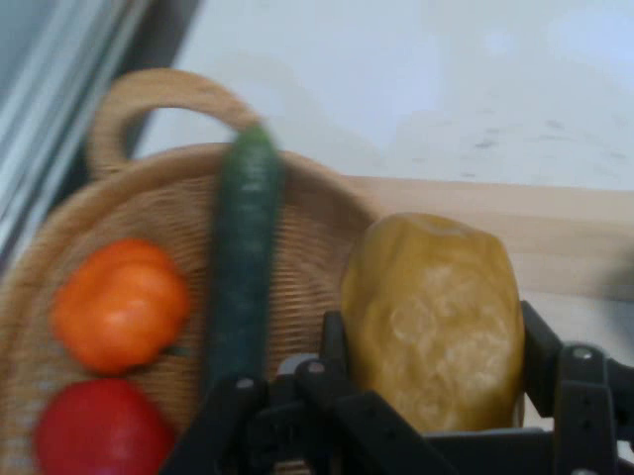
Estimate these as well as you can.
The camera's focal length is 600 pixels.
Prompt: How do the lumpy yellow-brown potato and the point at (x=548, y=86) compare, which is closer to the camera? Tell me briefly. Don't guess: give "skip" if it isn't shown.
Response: Should be the lumpy yellow-brown potato.

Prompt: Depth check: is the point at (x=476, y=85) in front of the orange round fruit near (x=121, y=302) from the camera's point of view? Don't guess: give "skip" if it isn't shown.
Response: no

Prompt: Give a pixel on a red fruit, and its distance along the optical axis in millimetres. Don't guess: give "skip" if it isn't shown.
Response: (x=99, y=430), 314 mm

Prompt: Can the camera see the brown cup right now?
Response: no

